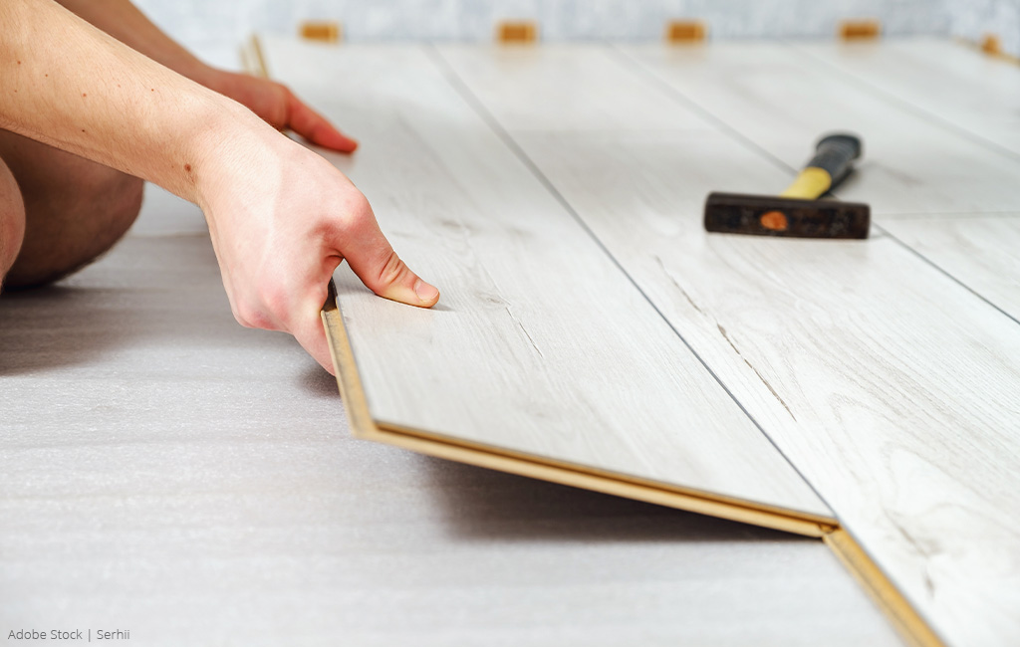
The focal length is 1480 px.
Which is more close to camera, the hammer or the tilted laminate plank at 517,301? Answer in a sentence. The nearer to the camera, of the hammer and the tilted laminate plank at 517,301, is the tilted laminate plank.
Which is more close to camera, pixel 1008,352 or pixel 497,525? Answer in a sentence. The nearer to the camera, of pixel 1008,352 and pixel 497,525, is pixel 497,525.
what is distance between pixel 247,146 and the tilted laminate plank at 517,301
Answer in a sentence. distance from pixel 247,146 to the tilted laminate plank at 517,301 is roughly 20.0 centimetres
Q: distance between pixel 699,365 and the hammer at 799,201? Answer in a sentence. The direct distance between pixel 699,365 and the hammer at 799,201 works out to 24.7 centimetres.
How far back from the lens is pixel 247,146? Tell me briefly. The photo places pixel 247,146 at a depth of 83.5 centimetres.
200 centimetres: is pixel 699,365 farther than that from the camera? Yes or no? no
